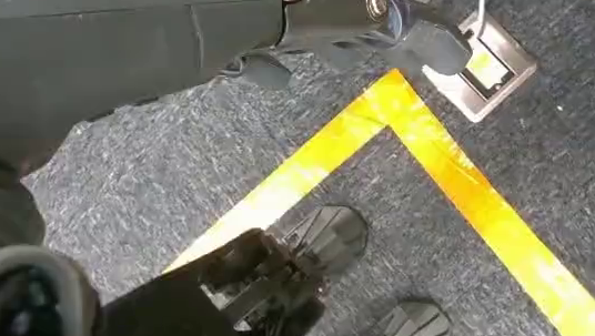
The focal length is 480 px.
So how far away from us is the surface at (440, 166) in this picture (millimeters)? Leave out the unit.
591
Estimate how far from the lens the surface at (389, 268) is. Report lengths in millimeters. Leave out the unit.
604
Which is closer: the surface at (533, 93), the surface at (94, 184)?
surface at (533, 93)
